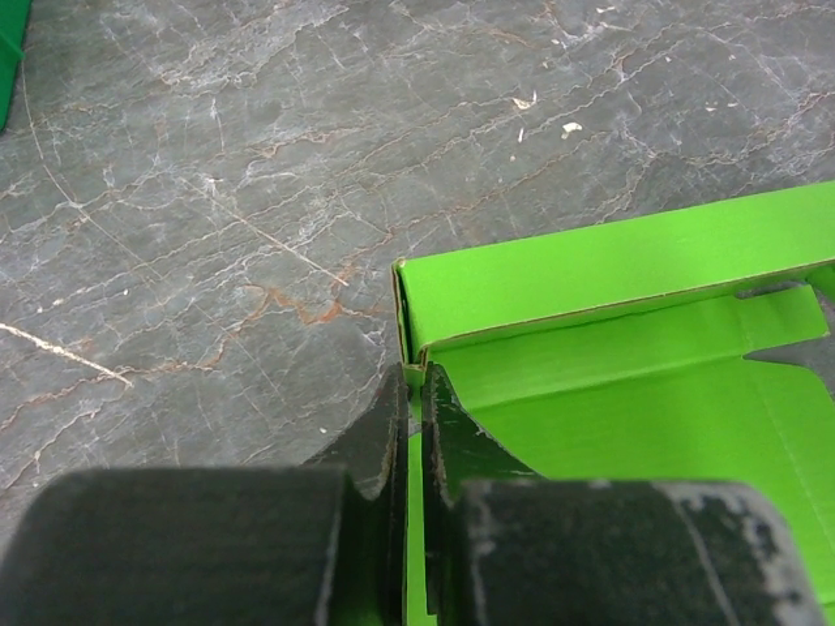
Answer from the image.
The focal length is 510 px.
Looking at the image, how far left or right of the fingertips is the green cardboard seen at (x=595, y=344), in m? right by 0.065 m
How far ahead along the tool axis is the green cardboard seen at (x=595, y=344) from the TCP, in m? 0.031 m
